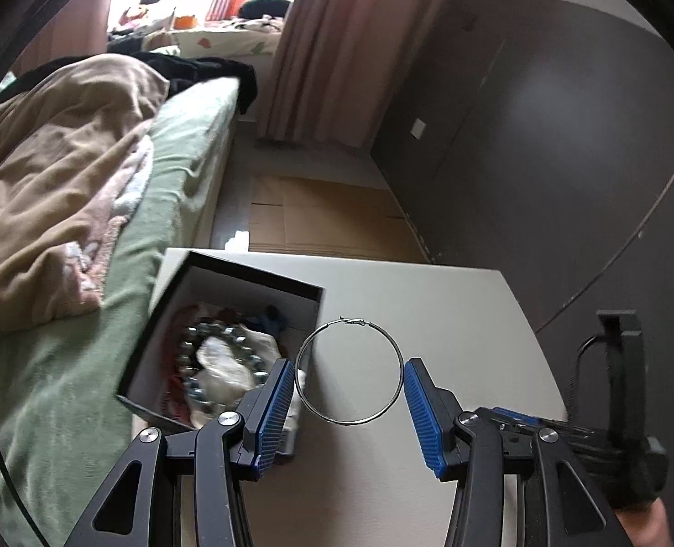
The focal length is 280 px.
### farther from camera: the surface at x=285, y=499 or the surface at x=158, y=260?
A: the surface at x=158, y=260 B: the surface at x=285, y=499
A

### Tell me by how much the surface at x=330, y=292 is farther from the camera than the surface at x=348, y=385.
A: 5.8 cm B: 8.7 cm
A

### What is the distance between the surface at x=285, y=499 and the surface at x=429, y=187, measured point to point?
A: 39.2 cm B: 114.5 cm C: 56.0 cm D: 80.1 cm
B

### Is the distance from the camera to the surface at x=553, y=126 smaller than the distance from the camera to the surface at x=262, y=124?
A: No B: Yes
B

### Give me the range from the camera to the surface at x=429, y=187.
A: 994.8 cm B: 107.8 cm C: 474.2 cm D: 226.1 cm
B

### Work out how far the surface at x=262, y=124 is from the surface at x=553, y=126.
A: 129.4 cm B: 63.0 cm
A

